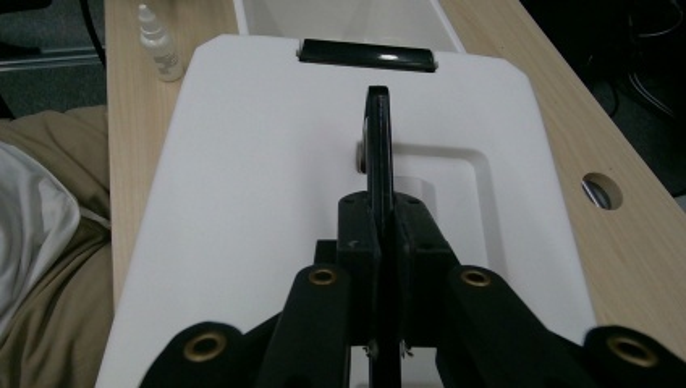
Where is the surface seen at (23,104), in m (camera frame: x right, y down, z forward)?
(-0.990, -0.278, 1.083)

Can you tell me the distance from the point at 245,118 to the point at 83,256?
36.8 cm

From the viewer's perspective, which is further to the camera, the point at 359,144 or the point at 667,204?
the point at 667,204

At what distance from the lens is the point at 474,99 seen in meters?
0.169

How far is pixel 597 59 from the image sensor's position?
1394 millimetres

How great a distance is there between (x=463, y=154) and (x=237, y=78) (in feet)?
0.372

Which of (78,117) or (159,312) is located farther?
(78,117)

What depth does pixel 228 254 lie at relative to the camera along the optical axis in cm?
11.7

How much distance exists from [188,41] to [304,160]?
1.244 feet

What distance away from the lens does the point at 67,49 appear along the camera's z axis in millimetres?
1157

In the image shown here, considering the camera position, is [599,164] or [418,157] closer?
[418,157]

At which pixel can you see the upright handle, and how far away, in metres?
(376, 136), 0.107 metres

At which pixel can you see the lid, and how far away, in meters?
(261, 162), 0.146 meters

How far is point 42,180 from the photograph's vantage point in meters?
0.403

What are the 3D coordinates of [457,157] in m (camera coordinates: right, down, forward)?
(0.052, -0.017, 0.161)

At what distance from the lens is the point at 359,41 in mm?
467

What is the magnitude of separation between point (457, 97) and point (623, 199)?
0.356 metres

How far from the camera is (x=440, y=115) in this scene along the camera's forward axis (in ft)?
0.541

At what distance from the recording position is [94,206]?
0.430 m
